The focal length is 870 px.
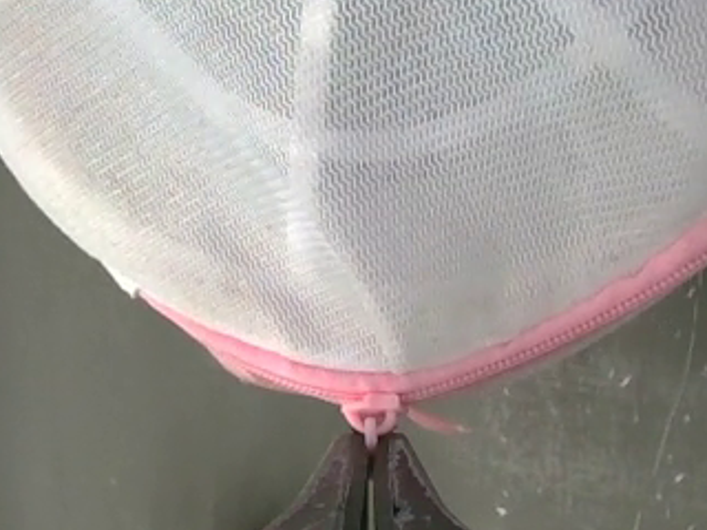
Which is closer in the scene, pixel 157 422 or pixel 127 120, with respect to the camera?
pixel 127 120

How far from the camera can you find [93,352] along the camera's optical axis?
398mm

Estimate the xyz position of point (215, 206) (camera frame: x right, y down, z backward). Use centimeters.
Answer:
(-2.0, -0.8, -13.0)

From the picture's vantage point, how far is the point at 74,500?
0.42 metres

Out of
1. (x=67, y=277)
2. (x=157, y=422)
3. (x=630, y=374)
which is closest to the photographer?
(x=630, y=374)

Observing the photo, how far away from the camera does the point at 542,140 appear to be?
11.9cm

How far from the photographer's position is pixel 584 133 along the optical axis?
4.66 inches

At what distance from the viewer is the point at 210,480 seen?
34.4 centimetres

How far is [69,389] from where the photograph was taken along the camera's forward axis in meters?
0.41

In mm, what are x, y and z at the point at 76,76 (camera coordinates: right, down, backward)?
(-41, -28, -132)

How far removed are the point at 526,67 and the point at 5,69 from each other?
78 mm

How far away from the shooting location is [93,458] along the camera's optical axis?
1.320ft

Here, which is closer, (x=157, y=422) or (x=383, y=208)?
(x=383, y=208)

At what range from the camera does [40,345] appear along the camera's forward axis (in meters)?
0.43

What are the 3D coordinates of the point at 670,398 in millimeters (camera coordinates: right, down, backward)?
(81, 34, -216)

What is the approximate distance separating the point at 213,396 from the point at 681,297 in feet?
0.63

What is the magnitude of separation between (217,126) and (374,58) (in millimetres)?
25

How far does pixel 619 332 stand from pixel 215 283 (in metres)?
0.13

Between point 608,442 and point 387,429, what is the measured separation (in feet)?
0.37

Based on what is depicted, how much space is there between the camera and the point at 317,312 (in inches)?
5.17

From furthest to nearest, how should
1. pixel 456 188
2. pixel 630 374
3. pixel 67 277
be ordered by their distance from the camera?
pixel 67 277, pixel 630 374, pixel 456 188

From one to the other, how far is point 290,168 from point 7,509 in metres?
0.41

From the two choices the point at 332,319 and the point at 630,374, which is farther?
the point at 630,374
